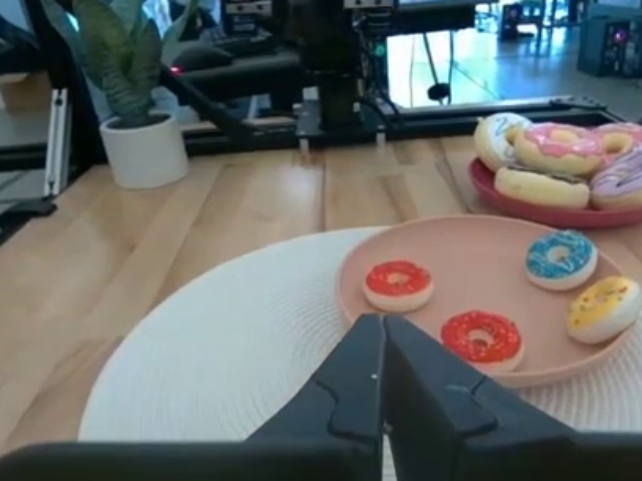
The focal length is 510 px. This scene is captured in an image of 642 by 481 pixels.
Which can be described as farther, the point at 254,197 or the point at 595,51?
the point at 595,51

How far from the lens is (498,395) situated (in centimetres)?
6.9

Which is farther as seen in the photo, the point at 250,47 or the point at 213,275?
the point at 250,47

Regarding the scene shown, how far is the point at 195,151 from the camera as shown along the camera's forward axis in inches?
28.30

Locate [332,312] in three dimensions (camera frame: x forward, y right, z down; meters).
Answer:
(0.370, 0.009, 0.052)

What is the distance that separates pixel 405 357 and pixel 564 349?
0.844 feet

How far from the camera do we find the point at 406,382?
0.270ft

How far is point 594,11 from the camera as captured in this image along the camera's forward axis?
13.228 feet

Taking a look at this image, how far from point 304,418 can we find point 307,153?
25.44 inches

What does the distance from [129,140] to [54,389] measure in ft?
1.171

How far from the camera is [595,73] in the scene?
4147 millimetres

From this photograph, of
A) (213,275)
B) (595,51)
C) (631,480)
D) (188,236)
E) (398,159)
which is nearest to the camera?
(631,480)

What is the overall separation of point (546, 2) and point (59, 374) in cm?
503.5

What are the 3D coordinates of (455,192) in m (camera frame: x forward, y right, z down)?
(0.541, 0.143, -0.051)

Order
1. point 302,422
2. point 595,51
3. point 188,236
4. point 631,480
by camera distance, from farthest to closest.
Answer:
point 595,51, point 188,236, point 302,422, point 631,480

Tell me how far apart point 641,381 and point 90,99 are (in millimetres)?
698

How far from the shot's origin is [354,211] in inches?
20.58

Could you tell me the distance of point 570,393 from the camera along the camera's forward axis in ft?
0.920

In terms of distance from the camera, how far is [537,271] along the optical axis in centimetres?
35.8

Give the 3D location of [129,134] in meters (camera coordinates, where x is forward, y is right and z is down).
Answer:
(0.606, -0.222, -0.123)

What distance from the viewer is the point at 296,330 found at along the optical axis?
353 millimetres

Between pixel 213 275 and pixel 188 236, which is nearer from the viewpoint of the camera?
pixel 213 275

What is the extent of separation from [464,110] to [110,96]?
1.558ft
